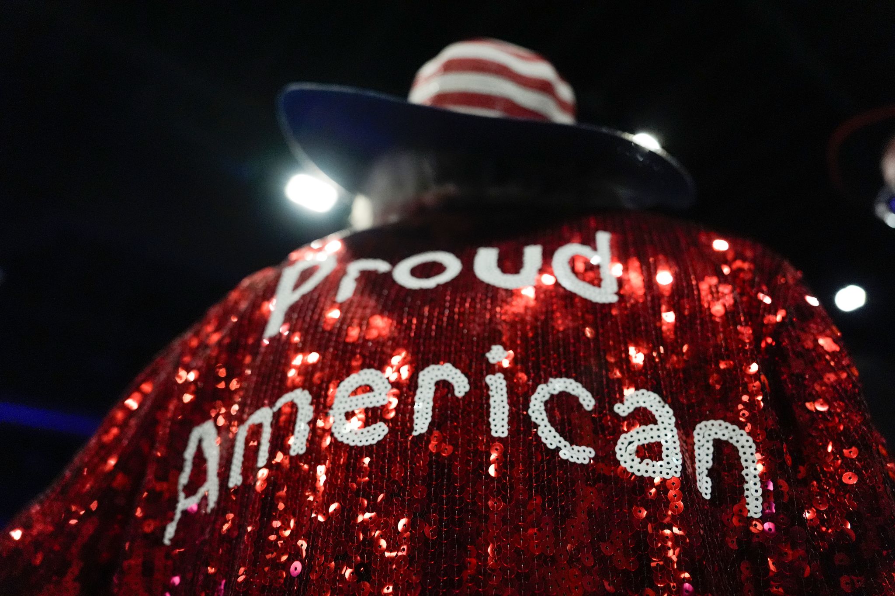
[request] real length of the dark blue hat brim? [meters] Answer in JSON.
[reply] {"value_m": 0.378}
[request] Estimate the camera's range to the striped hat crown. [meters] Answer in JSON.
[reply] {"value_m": 0.761}
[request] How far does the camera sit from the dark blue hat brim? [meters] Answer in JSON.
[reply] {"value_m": 0.692}
